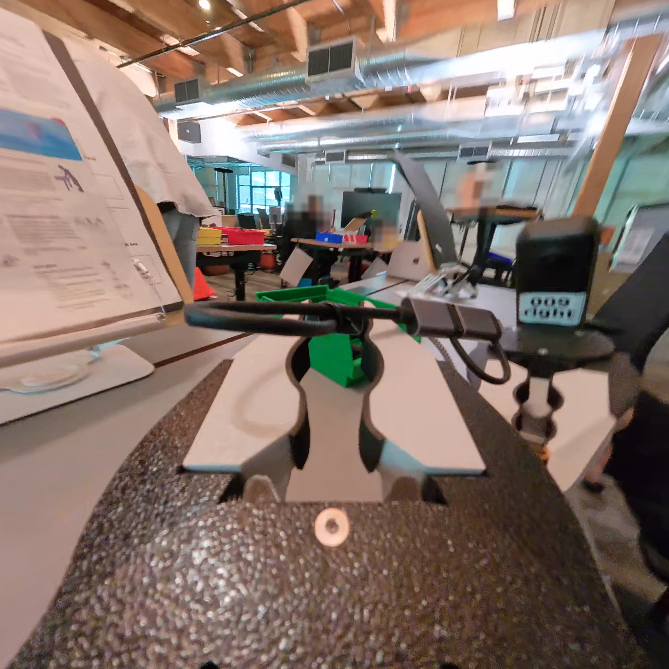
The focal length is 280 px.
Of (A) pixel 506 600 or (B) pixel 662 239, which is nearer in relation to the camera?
(A) pixel 506 600

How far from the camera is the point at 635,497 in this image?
9.96 inches

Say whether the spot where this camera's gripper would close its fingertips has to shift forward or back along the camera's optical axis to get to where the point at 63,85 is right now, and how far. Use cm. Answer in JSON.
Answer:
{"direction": "forward", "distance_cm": 24.7}

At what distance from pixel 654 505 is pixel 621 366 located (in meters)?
0.18

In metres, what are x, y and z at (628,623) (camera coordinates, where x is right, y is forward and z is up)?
(0.720, 0.687, -0.708)

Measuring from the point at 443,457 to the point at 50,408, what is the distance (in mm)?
494

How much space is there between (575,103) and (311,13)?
374.1cm

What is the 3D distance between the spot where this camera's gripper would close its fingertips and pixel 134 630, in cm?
12.9

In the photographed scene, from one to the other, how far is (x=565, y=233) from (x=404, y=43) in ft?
13.43

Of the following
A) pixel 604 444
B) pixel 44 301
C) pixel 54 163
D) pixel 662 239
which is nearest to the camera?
pixel 604 444

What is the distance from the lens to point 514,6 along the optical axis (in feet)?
8.94

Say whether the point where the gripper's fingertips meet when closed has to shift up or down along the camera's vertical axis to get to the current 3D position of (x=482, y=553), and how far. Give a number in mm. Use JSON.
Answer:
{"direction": "down", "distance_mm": 51}

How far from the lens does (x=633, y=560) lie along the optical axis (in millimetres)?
1048

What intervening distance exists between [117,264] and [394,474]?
1.553ft

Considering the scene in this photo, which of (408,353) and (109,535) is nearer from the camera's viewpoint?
(109,535)

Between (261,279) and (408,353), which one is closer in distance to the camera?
(408,353)

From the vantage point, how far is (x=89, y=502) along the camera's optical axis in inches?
9.87

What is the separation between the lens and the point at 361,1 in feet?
9.35

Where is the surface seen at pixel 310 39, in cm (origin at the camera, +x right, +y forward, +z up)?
(-32.3, 385.4, 404.5)

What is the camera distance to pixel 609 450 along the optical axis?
208 mm

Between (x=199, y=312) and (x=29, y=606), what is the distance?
271mm

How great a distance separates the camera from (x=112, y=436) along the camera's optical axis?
1.070 ft

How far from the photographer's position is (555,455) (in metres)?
0.13

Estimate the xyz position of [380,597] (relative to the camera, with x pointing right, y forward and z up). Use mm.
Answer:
(7, 42, -39)

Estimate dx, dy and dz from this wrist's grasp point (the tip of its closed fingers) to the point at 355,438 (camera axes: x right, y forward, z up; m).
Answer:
(0.027, 0.204, -0.147)

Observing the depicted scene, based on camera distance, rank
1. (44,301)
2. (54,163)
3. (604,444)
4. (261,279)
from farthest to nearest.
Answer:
1. (261,279)
2. (54,163)
3. (44,301)
4. (604,444)

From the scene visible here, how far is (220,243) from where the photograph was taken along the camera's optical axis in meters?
2.05
